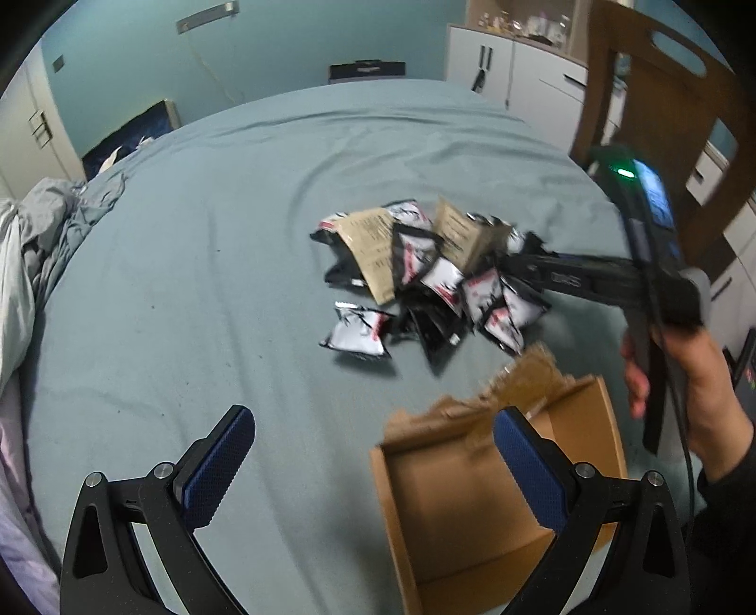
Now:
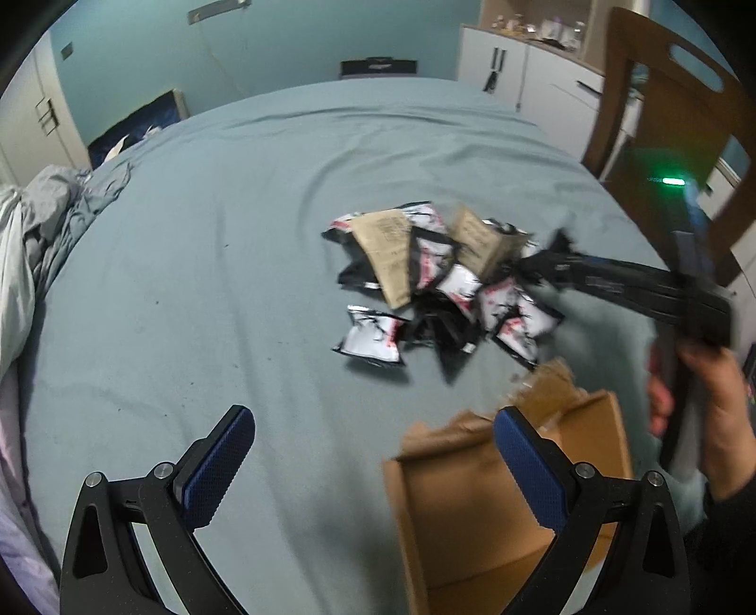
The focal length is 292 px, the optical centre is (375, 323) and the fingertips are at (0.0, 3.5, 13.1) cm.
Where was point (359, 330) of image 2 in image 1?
[345, 325]
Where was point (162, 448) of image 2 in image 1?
[161, 448]
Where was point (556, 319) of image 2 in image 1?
[542, 308]
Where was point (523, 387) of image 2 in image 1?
[503, 372]
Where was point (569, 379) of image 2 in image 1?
[551, 363]
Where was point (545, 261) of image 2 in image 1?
[519, 261]
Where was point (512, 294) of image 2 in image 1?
[497, 284]
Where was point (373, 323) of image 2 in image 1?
[359, 318]
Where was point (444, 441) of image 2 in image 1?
[426, 427]
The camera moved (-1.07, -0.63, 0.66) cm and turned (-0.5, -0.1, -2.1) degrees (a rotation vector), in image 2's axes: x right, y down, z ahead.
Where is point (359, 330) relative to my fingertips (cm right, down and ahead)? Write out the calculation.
In image 1: (345, 325)
Lens distortion: too large to triangulate
Depth ≈ 22.9 cm
Right of the camera = (x − centre x) × depth / focal length = (359 − 375) × 22.9 / 292 = -1.3 cm
Down from the camera = (y − centre y) × depth / focal length = (330 − 323) × 22.9 / 292 = 0.5 cm
From the fingertips = (right, down, depth) − fingertips = (-1.3, 0.5, 22.9) − (0.0, 3.5, 13.1) = (-1.3, -3.0, 9.8) cm
Would the fingertips close on that exact spot? no
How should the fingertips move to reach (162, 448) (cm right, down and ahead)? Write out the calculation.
In image 1: (161, 448)
Lens distortion: too large to triangulate
Depth ≈ 19.2 cm
Right of the camera ≈ -19.1 cm
Down from the camera ≈ 11.2 cm
From the fingertips = (right, down, depth) − fingertips = (-19.1, 11.2, 19.2) − (0.0, 3.5, 13.1) = (-19.1, 7.7, 6.1) cm
Would the fingertips close on that exact spot? no
